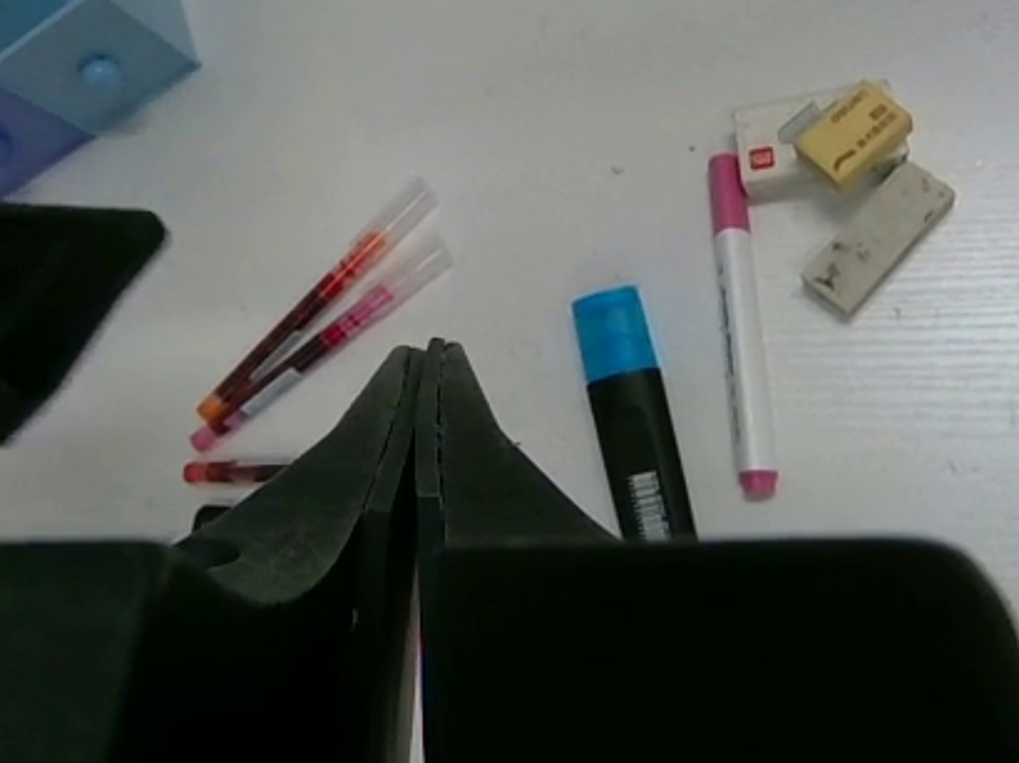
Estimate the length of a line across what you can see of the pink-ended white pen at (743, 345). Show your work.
True size: about 12.4 cm
Edges: (722, 154), (760, 498)
Size in pixels = sqrt((760 - 722)^2 + (498 - 154)^2) = 346 px
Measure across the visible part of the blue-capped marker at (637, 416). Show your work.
True size: about 2.5 cm
Edges: (597, 425), (668, 410)
Size in pixels = sqrt((668 - 597)^2 + (425 - 410)^2) = 73 px
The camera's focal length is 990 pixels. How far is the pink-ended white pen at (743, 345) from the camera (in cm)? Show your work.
Depth = focal length * true size / size in pixels = 990 * 12.4 / 346 = 35.5 cm
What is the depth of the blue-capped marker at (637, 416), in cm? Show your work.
Depth = focal length * true size / size in pixels = 990 * 2.5 / 73 = 33.9 cm
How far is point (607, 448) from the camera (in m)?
0.34
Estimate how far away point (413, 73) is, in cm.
45.0
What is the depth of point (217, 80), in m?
0.50
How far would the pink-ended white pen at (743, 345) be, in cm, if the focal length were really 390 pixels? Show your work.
Depth = focal length * true size / size in pixels = 390 * 12.4 / 346 = 14.0 cm
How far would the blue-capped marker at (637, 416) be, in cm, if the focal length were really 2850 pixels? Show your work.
Depth = focal length * true size / size in pixels = 2850 * 2.5 / 73 = 97.6 cm
